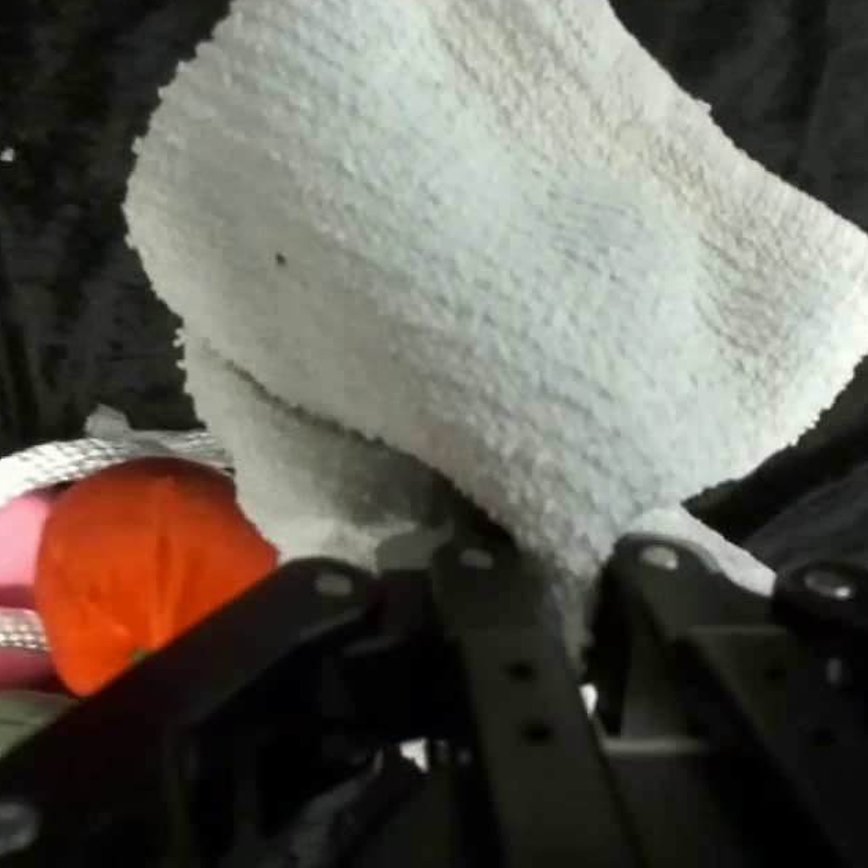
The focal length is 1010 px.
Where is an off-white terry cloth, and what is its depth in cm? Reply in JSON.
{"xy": [503, 289], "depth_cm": 13.6}
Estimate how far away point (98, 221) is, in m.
0.339
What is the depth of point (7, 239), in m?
0.339
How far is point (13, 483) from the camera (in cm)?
32.8
